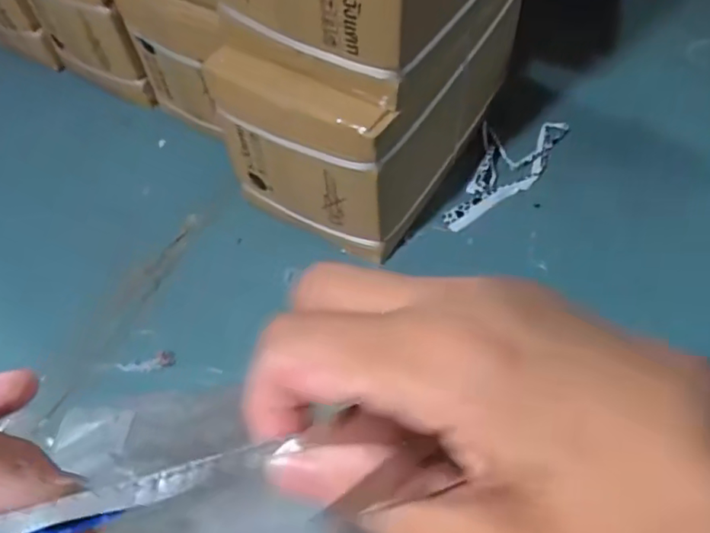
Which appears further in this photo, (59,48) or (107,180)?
(107,180)

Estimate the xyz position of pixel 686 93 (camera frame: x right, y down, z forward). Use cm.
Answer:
(69.9, -36.5, 120.1)

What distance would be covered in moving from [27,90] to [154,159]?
0.328 metres

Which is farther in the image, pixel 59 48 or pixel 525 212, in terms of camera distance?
pixel 59 48

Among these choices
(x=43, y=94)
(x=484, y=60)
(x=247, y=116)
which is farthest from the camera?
(x=43, y=94)

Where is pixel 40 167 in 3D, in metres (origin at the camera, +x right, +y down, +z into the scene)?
(-0.769, -0.241, 1.393)

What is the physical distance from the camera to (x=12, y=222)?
54.67 inches

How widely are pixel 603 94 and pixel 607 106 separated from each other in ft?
0.084

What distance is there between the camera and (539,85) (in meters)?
1.044

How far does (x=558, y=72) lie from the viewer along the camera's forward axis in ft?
3.416

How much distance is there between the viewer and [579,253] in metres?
0.910

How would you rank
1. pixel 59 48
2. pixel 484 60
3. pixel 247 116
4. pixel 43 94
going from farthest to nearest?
1. pixel 43 94
2. pixel 59 48
3. pixel 484 60
4. pixel 247 116

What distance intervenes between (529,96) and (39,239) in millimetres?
1204

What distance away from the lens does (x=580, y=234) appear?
0.920 metres

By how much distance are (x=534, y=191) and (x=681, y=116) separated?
503 millimetres

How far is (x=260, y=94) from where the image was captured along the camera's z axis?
0.753 m

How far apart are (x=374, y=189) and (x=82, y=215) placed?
3.399 ft

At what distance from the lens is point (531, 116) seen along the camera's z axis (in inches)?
41.03

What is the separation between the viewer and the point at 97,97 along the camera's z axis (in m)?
1.412

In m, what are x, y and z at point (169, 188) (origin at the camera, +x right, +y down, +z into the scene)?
(-0.516, -0.217, 1.586)

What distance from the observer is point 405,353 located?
0.114 m

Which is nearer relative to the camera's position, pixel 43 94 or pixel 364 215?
pixel 364 215

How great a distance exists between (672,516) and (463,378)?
0.044m
